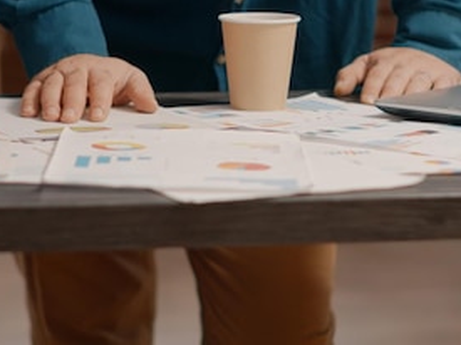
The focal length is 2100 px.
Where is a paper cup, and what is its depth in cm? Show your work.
Pixel: (258, 57)
Opposite edges: (257, 109), (260, 12)
Span in the image = sqrt((260 - 257)**2 + (109 - 12)**2) = 97 px
True span ~ 8.8 cm
Depth = focal length * true span / span in the image = 2100 * 8.8 / 97 = 190.5 cm
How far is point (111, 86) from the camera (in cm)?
190.7
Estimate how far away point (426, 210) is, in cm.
158.9
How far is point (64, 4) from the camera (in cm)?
209.1
